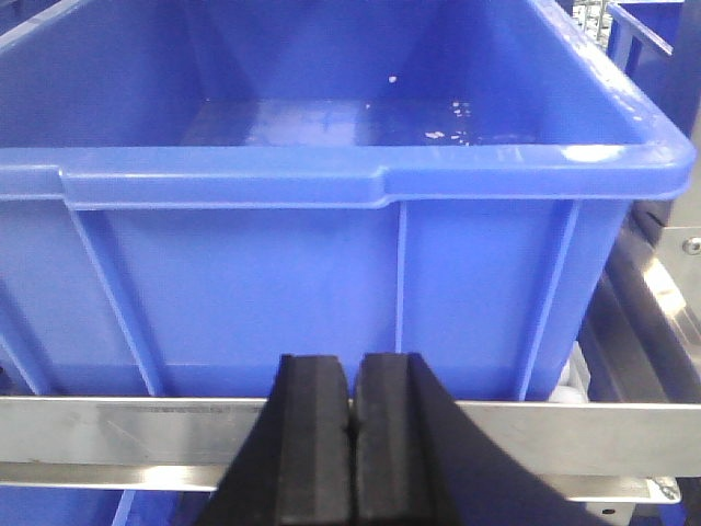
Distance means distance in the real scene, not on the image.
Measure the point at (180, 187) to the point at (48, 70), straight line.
Approx. 224 mm
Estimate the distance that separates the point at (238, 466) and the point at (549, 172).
Approx. 155 mm
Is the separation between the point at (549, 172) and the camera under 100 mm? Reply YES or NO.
NO
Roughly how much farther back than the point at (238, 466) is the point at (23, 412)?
Approx. 219 mm
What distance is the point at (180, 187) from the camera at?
Approx. 199 mm
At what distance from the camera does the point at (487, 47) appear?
Approx. 503 mm
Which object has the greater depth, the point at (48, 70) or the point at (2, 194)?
The point at (48, 70)
